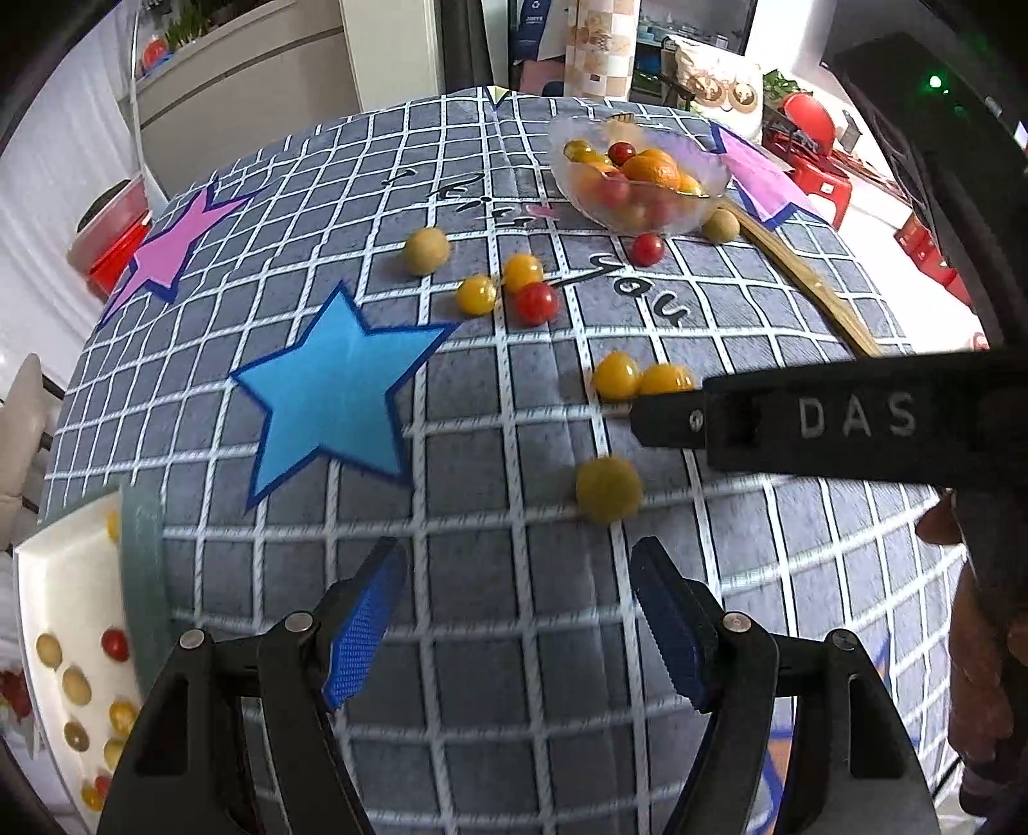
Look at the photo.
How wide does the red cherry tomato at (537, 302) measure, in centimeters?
About 2.1 centimeters.
